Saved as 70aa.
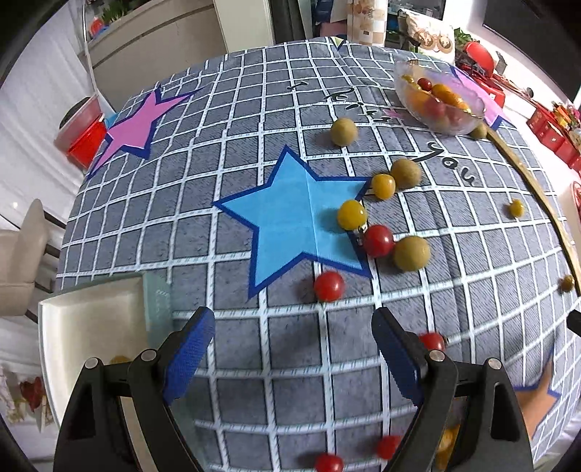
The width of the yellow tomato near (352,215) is 2 cm.
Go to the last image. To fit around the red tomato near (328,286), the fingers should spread 2 cm.
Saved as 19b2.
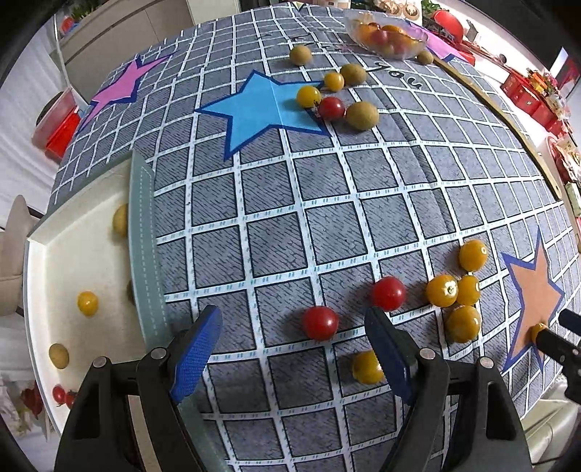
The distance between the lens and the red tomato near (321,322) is 11 cm.
